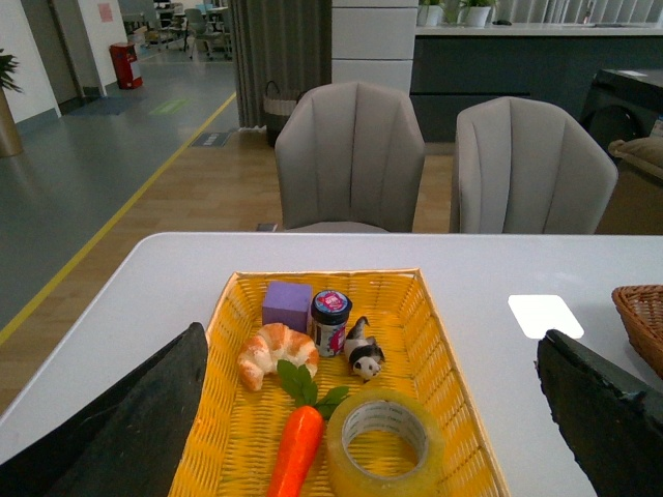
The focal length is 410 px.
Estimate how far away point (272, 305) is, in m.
0.516
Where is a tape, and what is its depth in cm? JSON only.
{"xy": [380, 409], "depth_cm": 41.8}
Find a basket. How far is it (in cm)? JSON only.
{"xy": [229, 456], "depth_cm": 40.8}
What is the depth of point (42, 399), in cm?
49.2
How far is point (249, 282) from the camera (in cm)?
58.1
